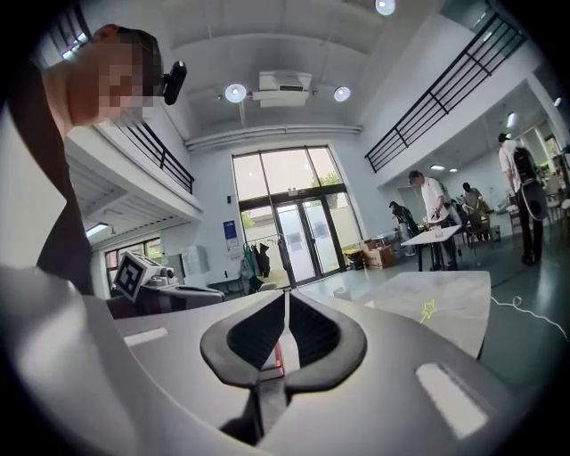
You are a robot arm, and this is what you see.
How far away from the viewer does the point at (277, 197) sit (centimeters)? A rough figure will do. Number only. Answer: 386
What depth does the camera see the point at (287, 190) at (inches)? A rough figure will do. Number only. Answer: 156
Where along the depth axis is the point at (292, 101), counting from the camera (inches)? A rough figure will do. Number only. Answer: 122
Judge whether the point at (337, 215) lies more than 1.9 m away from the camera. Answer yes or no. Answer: Yes.
